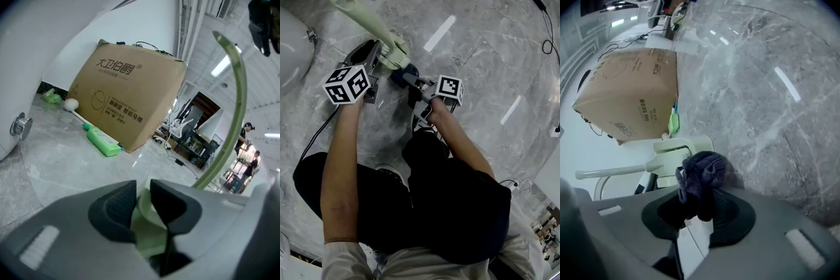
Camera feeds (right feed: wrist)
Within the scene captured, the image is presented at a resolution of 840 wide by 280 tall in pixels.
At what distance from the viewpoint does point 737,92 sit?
0.304 ft

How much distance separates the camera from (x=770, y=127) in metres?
0.063

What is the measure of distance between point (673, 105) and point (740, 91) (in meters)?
0.439

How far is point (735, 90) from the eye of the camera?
9.5cm

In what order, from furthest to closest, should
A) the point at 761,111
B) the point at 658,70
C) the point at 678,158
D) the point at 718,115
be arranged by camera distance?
the point at 658,70, the point at 678,158, the point at 718,115, the point at 761,111

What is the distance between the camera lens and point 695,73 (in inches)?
7.84

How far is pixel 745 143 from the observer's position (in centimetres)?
9.1

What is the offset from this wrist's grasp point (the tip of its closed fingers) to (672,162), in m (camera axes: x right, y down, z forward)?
(-0.047, -0.011, 0.053)

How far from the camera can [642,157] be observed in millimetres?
926

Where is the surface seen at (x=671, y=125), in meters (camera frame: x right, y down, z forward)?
(-0.138, -0.071, 0.392)

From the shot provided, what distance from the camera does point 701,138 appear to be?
0.523ft

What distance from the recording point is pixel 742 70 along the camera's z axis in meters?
0.079

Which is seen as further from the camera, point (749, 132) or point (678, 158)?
point (678, 158)

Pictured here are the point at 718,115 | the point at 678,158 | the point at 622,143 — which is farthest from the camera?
the point at 622,143

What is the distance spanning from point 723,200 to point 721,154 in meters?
0.076

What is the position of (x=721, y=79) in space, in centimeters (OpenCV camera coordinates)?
(3.4, -10.0, 11.6)

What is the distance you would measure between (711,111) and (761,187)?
0.140 m

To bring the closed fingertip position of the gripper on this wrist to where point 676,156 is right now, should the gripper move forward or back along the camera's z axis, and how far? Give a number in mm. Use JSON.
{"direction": "forward", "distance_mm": 52}

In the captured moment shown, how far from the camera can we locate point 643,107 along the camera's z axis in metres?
0.411

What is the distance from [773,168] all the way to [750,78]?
9.8cm

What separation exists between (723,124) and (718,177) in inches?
3.03

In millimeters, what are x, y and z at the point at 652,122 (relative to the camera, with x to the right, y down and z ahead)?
(-376, -141, 593)

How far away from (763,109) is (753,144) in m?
0.038

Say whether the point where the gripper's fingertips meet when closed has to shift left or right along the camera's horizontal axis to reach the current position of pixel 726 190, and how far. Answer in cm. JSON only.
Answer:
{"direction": "right", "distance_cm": 3.6}

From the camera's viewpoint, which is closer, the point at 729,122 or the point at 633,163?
the point at 729,122

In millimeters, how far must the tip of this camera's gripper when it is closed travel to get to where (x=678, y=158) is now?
62
